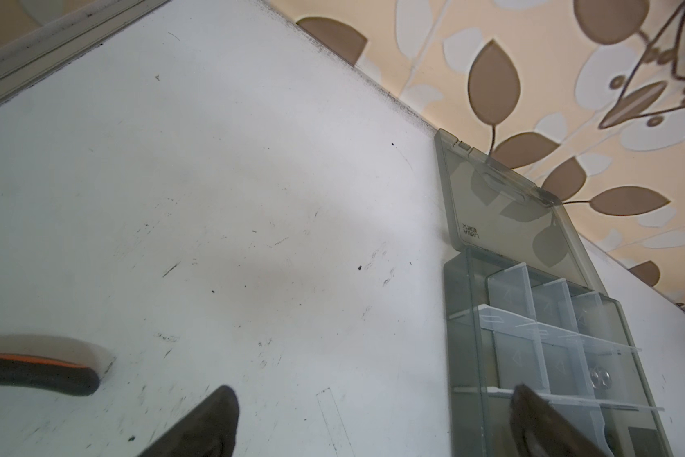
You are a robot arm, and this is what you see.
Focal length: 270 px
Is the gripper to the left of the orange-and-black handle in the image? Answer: no
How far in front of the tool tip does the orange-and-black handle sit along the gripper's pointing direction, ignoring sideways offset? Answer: 3.6 cm
